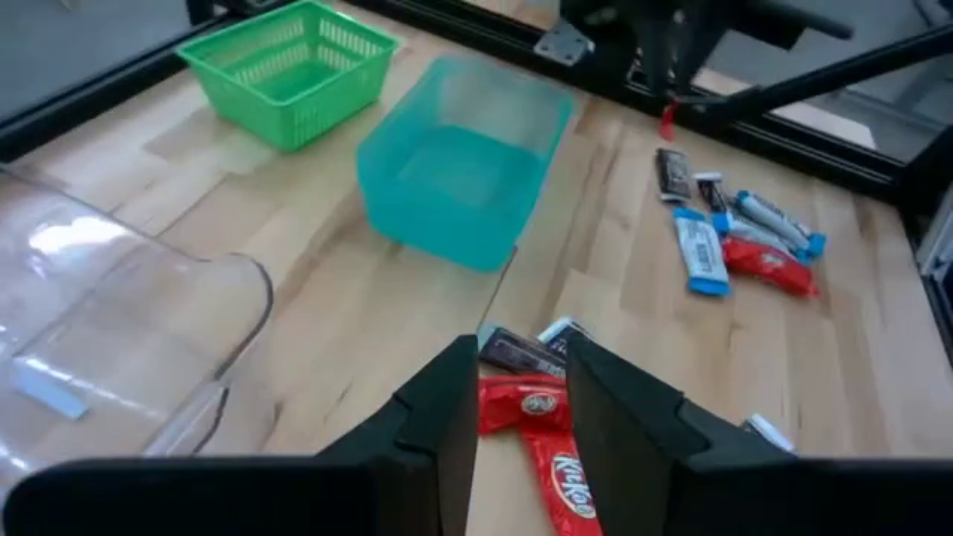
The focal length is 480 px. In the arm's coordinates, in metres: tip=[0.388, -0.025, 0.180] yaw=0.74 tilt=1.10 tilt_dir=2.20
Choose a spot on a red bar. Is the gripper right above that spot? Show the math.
Red bar: at (539, 444)
Going straight down, the gripper lands: below the image
Offset right in the image ≈ 0.059 m
Offset up in the image ≈ 0.052 m
Image right, in the arm's axes = (cos(yaw), sin(yaw)) = (cos(0.74), sin(0.74)) = (0.738, 0.674)
Image up, in the arm's axes = (-sin(yaw), cos(yaw)) = (-0.674, 0.738)
Move = offset right × image right + offset up × image up = 0.059 × (0.738, 0.674) + 0.052 × (-0.674, 0.738) = (0.008, 0.078) m
Goal = tip + move = (0.388, -0.025) + (0.008, 0.078) = (0.396, 0.053) m
Distance to move = √(0.008² + 0.078²) = 0.078 m
Lined up (within 0.02 m)? 0.078 ≥ 0.02, so no
